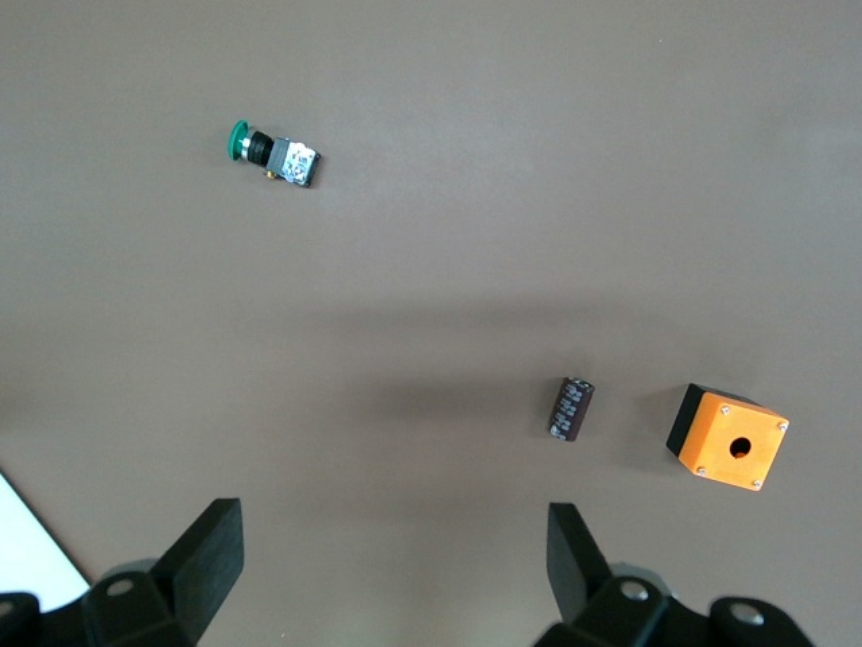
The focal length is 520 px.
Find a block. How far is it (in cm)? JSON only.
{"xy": [725, 437], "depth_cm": 50.4}
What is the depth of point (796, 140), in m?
0.51
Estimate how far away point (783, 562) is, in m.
0.60
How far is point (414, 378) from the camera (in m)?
0.56
